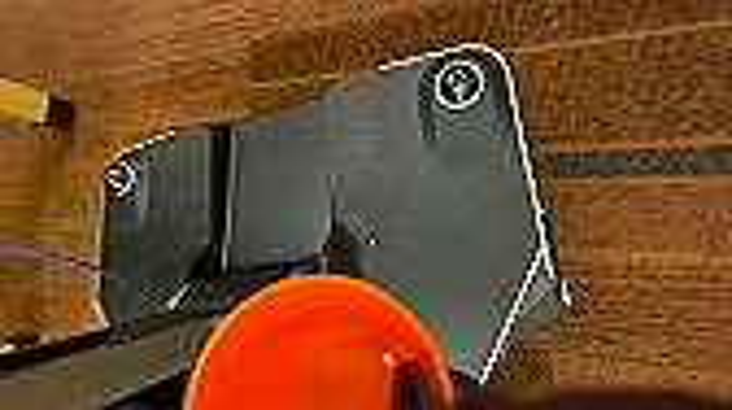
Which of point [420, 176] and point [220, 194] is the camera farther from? point [220, 194]
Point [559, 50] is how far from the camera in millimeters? 658
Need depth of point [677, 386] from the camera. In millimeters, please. 567
